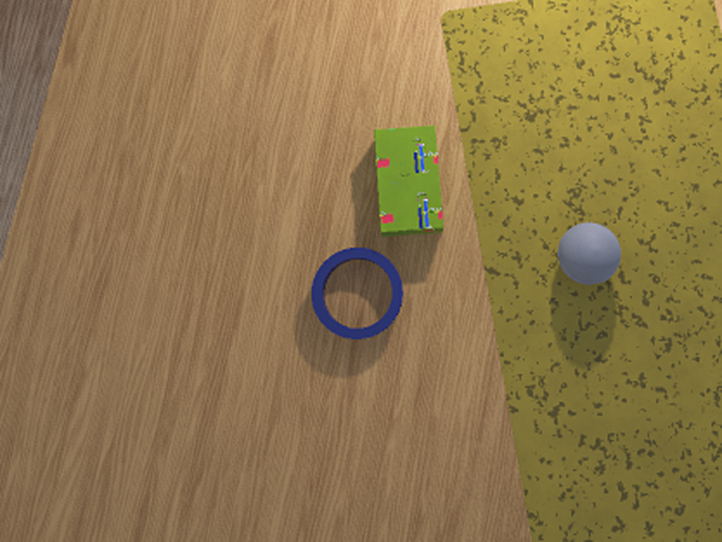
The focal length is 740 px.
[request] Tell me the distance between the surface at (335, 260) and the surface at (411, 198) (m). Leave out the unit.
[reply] 0.107
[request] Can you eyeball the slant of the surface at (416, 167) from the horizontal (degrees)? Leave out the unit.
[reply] 0
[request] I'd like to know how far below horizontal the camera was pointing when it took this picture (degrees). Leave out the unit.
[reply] 84
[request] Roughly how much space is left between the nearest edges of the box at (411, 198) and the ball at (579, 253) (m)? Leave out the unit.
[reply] 0.126
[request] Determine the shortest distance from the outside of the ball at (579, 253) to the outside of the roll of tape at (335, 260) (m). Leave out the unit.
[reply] 0.171
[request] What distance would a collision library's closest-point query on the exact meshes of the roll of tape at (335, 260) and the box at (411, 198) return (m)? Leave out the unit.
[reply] 0.019
